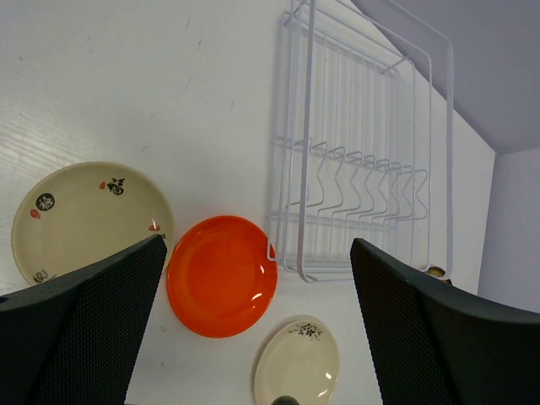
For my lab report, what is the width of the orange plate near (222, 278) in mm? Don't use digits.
one hundred thirty-six millimetres
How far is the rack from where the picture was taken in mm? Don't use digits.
five hundred fifty-three millimetres
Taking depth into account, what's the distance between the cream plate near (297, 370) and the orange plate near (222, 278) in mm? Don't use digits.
one hundred eighty-seven millimetres
